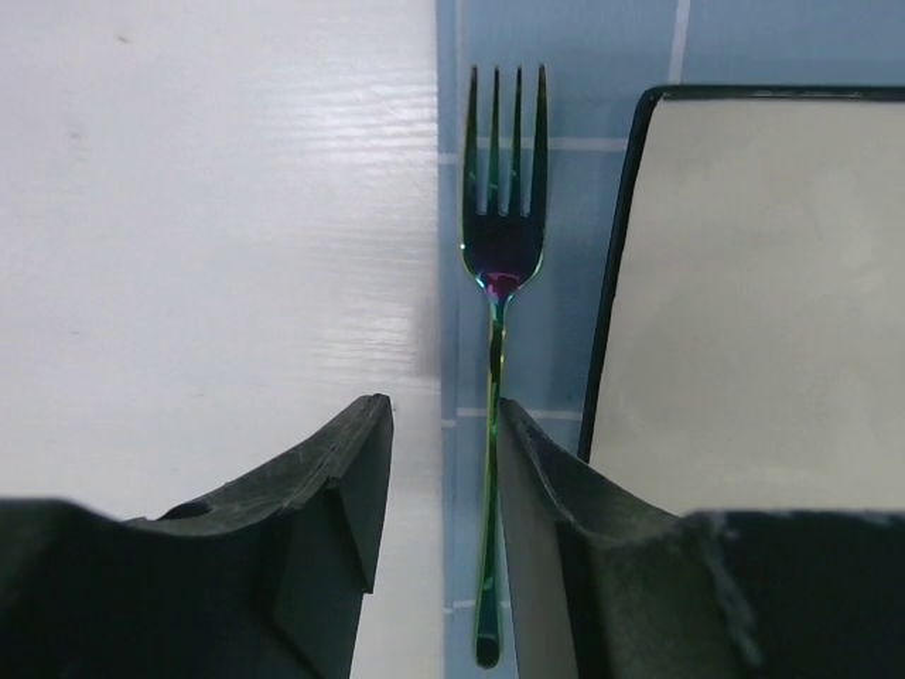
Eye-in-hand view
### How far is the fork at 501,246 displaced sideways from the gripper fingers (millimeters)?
Roughly 16 millimeters to the right for the fork at 501,246.

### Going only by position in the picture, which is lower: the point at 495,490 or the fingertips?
The point at 495,490 is lower in the picture.

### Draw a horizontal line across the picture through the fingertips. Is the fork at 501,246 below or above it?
The fork at 501,246 appears above the fingertips in the picture.

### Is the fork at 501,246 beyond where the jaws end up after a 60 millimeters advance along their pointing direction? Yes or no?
No.

